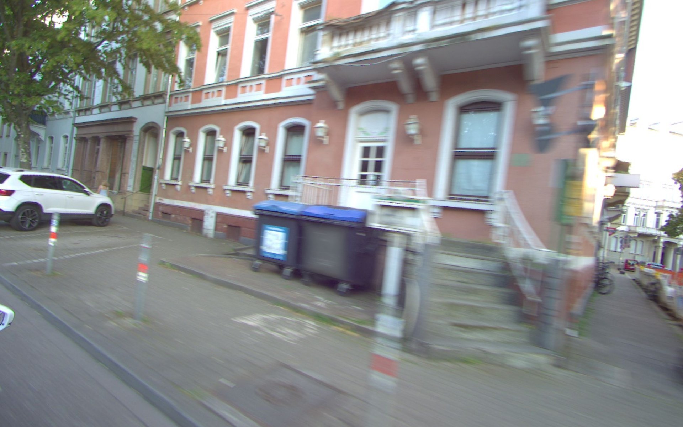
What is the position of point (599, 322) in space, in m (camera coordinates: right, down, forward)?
(5.49, 2.05, 7.53)

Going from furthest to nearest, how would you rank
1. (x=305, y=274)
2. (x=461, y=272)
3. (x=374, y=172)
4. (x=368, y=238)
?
1. (x=374, y=172)
2. (x=305, y=274)
3. (x=368, y=238)
4. (x=461, y=272)

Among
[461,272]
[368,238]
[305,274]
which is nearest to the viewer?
[461,272]

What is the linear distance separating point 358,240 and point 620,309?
9.06 m

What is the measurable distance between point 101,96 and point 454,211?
21.5 meters

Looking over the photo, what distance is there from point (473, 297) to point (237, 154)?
10.4 metres

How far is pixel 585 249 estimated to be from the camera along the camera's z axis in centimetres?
842

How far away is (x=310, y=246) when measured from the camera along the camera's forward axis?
6049 millimetres

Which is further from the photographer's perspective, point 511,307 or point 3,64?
point 3,64

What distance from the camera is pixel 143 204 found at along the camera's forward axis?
56.7 feet

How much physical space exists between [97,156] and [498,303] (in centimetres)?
2325

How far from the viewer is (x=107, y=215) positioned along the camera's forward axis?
12.4m

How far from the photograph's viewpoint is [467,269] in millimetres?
5084

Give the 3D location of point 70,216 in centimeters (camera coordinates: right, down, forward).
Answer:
(-843, -18, 1086)

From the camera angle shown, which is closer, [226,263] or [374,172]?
[226,263]

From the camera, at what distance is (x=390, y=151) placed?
833 centimetres

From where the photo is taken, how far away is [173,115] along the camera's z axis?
15.3m

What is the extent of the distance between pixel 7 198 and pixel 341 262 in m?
9.24

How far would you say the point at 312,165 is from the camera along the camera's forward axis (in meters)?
9.65

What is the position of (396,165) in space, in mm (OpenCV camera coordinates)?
(1260, -1283, 8206)

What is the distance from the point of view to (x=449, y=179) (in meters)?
7.64

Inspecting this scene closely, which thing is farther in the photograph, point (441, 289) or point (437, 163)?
point (437, 163)

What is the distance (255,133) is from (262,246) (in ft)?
21.2
